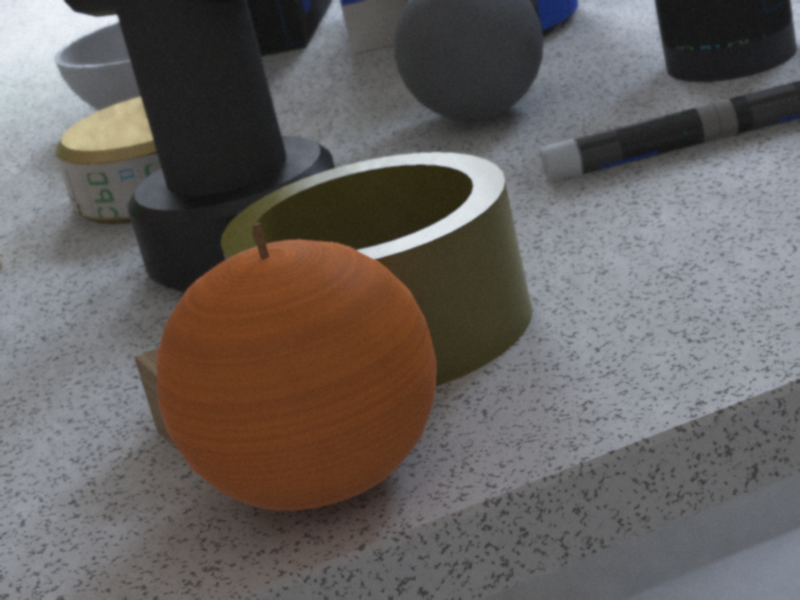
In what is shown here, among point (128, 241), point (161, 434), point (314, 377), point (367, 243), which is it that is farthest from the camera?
point (128, 241)

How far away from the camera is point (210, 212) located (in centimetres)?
68.9

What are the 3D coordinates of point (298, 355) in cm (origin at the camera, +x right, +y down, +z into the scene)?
(-2.7, 1.5, 48.9)

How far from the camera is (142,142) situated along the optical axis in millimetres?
788

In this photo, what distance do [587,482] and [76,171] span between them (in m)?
0.357

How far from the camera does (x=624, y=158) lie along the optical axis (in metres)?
0.728

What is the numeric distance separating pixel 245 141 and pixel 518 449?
0.703 ft

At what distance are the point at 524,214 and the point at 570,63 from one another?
0.189m

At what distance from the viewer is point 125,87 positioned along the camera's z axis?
0.914 m

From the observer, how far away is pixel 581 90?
0.834 m

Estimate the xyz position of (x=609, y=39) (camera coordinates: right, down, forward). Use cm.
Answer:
(10.3, -12.8, 89.8)

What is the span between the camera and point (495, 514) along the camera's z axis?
0.513 meters

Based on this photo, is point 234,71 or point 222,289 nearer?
point 222,289

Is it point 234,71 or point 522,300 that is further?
point 234,71

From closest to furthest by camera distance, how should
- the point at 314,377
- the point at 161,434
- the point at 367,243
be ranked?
the point at 314,377 → the point at 161,434 → the point at 367,243

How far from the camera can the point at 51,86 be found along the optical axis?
106.2 centimetres

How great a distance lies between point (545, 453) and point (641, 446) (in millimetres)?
28

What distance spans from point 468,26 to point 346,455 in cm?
33.2

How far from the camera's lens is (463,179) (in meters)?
0.625

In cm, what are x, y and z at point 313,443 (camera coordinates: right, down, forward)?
(-2.3, 3.9, 49.3)

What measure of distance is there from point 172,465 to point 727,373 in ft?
0.573

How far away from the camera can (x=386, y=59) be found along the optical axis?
0.955 m
